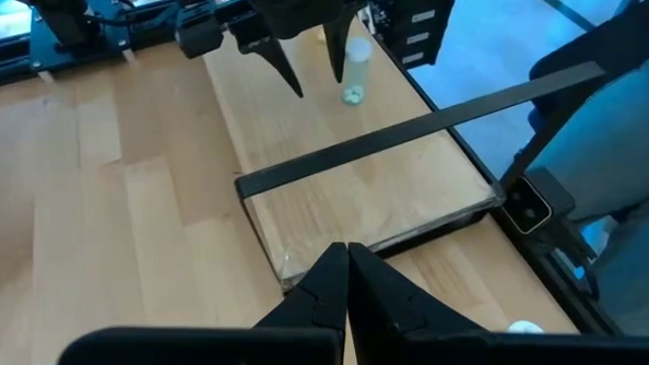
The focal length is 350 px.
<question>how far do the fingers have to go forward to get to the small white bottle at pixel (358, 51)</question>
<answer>Approx. 25.0 cm.</answer>
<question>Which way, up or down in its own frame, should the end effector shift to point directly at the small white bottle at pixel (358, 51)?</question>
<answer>Up.</answer>
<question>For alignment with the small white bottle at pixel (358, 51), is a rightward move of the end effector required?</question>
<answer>Yep.</answer>
